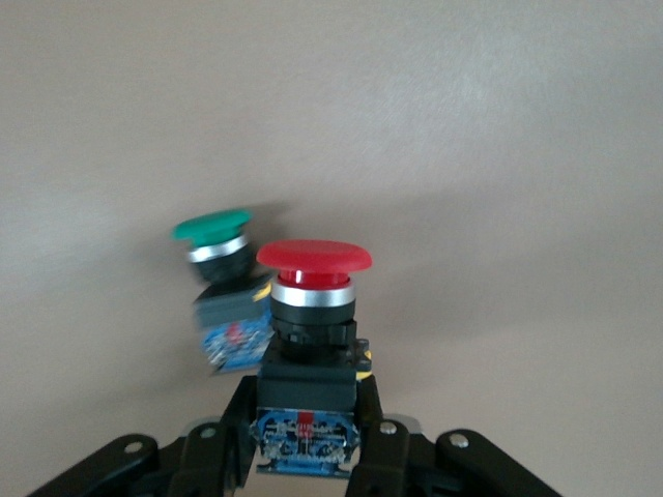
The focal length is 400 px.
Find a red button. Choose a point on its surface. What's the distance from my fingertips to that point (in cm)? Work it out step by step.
Where the fingertips would meet: pixel (307, 396), depth ≈ 16.4 cm
Red button: pixel (312, 264), depth ≈ 13.4 cm
Forward = object depth - fingertip depth = 13.4 - 16.4 = -3.0 cm
Right of the fingertips ≈ 0.4 cm
Down from the fingertips ≈ -5.5 cm
Distance = sqrt(forward^2 + right^2 + down^2) = sqrt((-3.0)^2 + 0.4^2 + (-5.5)^2) = 6.3 cm
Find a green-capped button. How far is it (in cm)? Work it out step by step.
Position in the image: (214, 228)
Edge pixels: (174, 238), (248, 220)
Size in pixels = sqrt((248 - 174)^2 + (238 - 220)^2) = 76 px
True size ≈ 3.8 cm
Depth = focal length * true size / size in pixels = 400 * 3.8 / 76 = 20.0 cm
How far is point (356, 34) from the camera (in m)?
0.200
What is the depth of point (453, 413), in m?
0.242
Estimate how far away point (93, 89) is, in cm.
21.2
